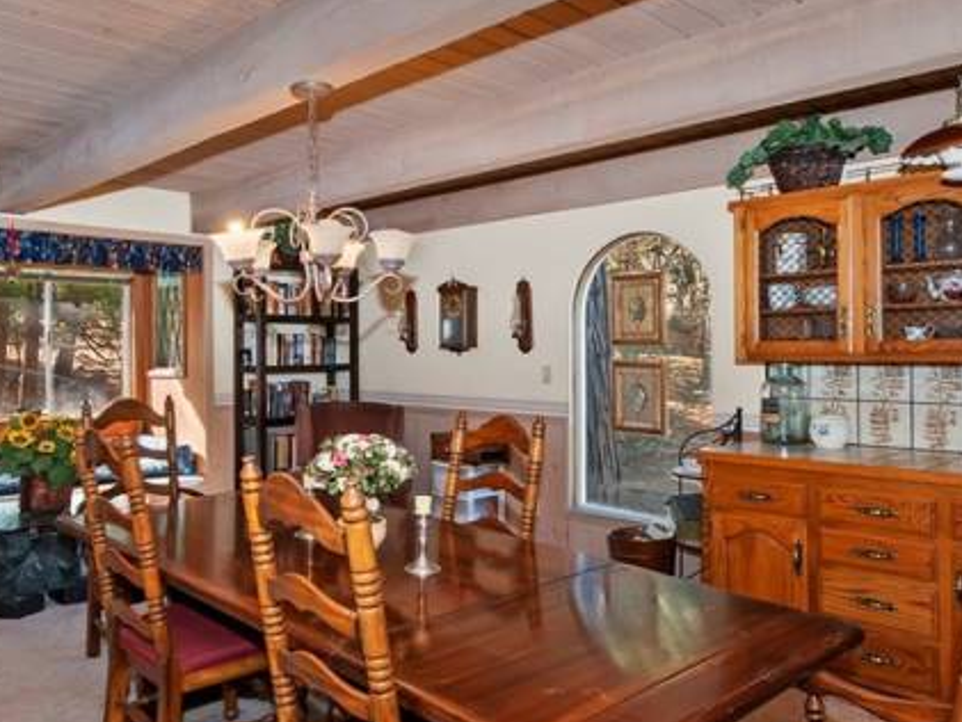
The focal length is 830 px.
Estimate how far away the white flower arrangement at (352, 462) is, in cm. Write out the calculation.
Edge pixels: (306, 464), (414, 474)
Real size: about 31.2 cm
Size in pixels = sqrt((414 - 306)^2 + (474 - 464)^2) = 108 px
Distance from the camera = focal length * real size / size in pixels = 830 * 31.2 / 108 = 239.8 cm
